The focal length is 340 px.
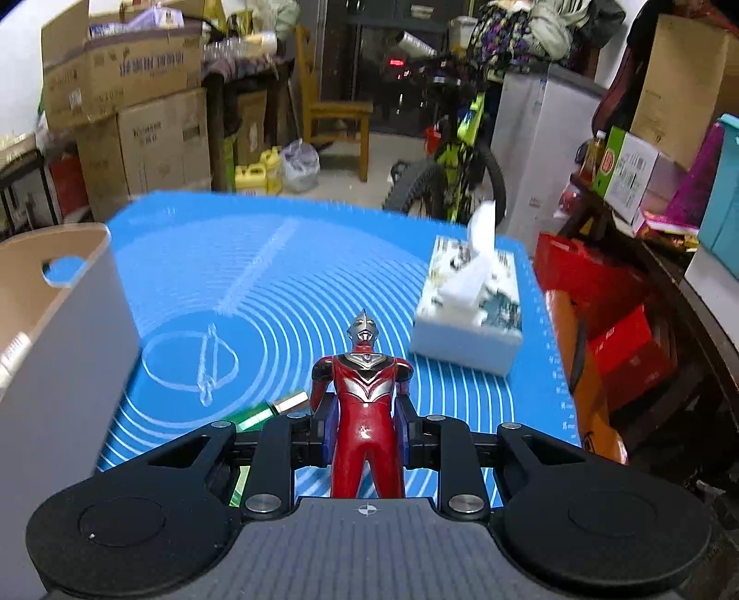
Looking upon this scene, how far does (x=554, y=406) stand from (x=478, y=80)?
120.7 centimetres

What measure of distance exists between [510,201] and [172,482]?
1.515 m

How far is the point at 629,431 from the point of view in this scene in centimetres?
52.1

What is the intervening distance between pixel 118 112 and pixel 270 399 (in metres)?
0.904

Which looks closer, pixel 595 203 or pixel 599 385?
pixel 599 385

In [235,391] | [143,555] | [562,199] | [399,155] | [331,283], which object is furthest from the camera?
[399,155]

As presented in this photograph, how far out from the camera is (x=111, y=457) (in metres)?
0.195

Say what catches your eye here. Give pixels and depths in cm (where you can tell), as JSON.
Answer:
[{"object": "green bottle", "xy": [263, 413]}, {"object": "bicycle", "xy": [457, 157], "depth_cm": 83.7}, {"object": "blue mat", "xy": [277, 277], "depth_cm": 37.0}, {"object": "tissue box", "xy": [467, 319], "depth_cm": 26.4}]

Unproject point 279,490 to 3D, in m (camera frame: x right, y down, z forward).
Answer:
(-0.017, 0.033, 0.061)

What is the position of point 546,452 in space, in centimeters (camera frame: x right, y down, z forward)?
(4.7, 3.3, 7.7)

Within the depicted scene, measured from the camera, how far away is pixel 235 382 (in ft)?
0.865

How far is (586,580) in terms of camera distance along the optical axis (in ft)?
0.105

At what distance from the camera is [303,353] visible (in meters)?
0.294

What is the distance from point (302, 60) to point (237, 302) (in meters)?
1.749

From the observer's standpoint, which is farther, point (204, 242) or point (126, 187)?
point (126, 187)

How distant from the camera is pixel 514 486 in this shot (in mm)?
69

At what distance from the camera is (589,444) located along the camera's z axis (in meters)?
0.501

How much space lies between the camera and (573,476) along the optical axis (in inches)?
2.29
